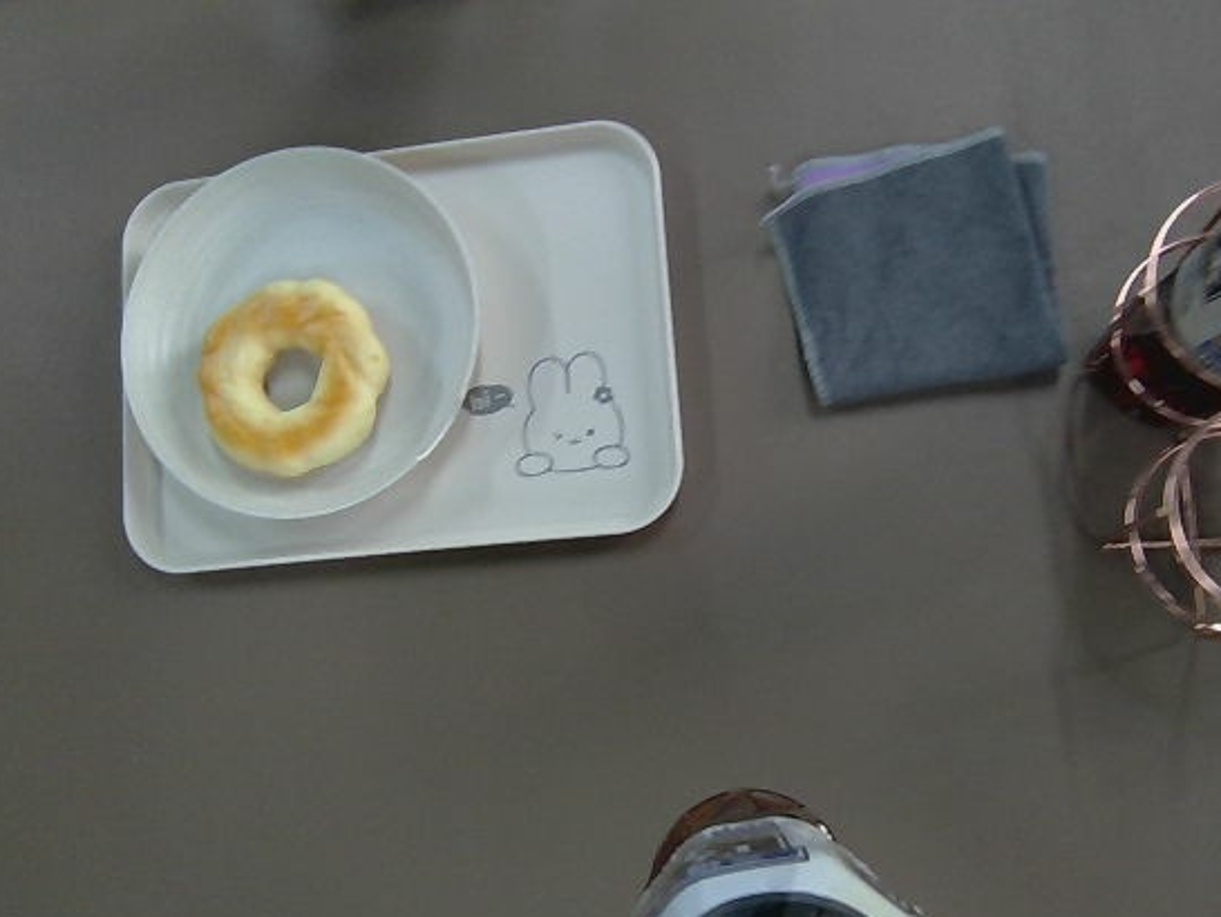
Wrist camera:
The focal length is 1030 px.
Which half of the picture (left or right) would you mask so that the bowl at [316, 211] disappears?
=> Left.
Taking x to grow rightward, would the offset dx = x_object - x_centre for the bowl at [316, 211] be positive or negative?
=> Negative.
